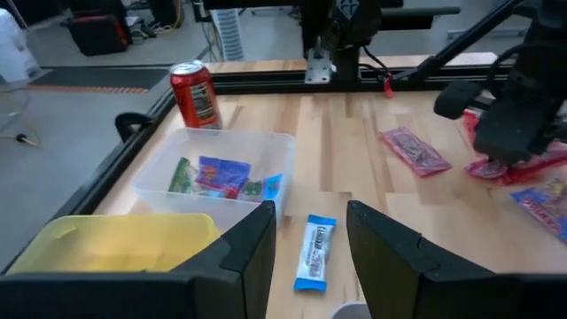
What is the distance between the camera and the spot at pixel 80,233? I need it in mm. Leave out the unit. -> 324
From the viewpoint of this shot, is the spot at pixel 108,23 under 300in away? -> Yep
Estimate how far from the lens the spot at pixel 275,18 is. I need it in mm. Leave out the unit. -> 3842
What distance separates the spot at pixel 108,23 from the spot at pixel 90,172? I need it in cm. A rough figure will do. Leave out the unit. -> 241
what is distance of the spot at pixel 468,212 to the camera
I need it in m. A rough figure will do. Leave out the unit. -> 0.35
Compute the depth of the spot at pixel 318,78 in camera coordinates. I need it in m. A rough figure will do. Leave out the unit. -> 0.61
